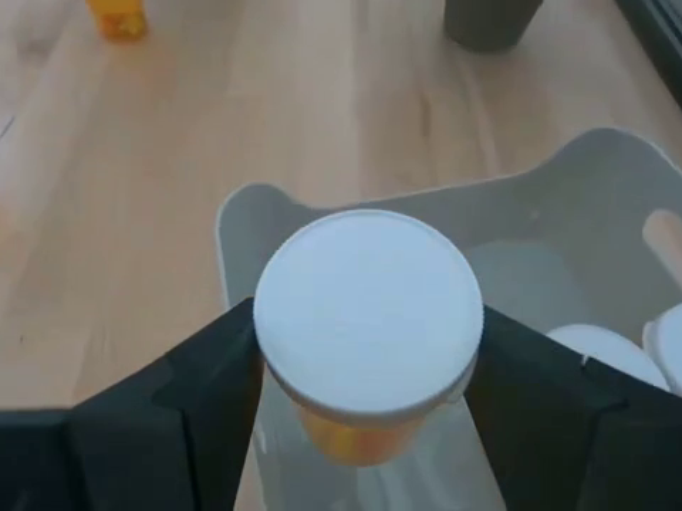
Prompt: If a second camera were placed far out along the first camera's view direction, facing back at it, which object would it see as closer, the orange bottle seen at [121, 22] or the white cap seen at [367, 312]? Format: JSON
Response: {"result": "the orange bottle"}

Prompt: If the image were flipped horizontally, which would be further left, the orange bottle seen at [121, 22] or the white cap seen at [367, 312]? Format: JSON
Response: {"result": "the white cap"}

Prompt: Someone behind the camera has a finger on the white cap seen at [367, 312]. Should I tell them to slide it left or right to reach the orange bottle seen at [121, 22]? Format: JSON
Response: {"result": "left"}

